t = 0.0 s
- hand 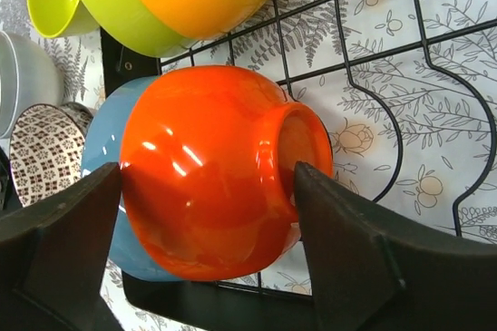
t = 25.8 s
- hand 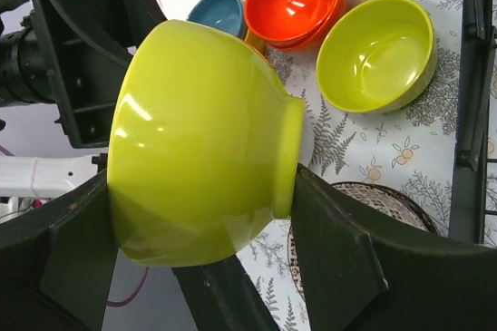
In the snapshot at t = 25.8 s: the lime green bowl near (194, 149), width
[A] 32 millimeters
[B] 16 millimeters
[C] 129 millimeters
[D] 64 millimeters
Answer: D
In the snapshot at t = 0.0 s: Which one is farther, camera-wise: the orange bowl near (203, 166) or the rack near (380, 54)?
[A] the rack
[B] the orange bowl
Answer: A
